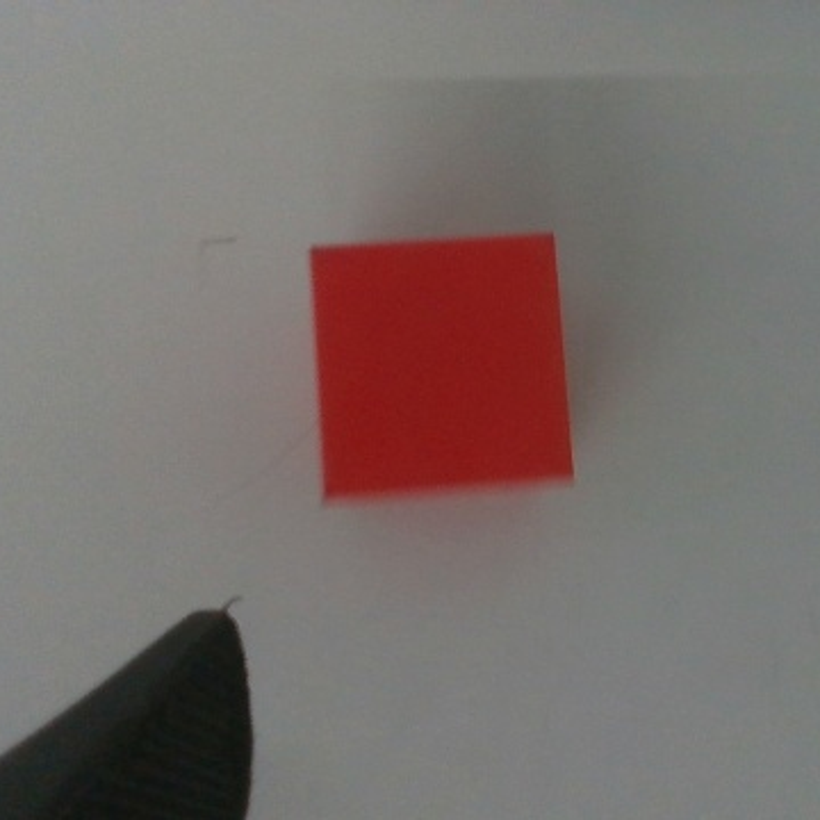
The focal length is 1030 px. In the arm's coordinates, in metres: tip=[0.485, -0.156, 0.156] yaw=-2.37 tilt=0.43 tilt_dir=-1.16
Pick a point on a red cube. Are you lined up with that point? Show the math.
Red cube: pixel (440, 333)
Going straight down, the gripper lands at: (462, 556)
Gap right in the picture ≈ -0.007 m
Gap up in the picture ≈ 0.050 m
Picture right, in the arm's axes = (cos(yaw), sin(yaw)) = (cos(-2.37), sin(-2.37)) = (-0.717, -0.697)
Picture up, in the arm's axes = (-sin(yaw), cos(yaw)) = (0.697, -0.717)
Move = gap right × picture right + gap up × picture up = -0.007 × (-0.717, -0.697) + 0.050 × (0.697, -0.717) = (0.040, -0.031) m
Goal = tip + move = (0.485, -0.156) + (0.040, -0.031) = (0.525, -0.187) m
Distance to move = √(0.040² + (-0.031)²) = 0.051 m
Lined up (within 0.02 m)? 0.051 ≥ 0.02, so no
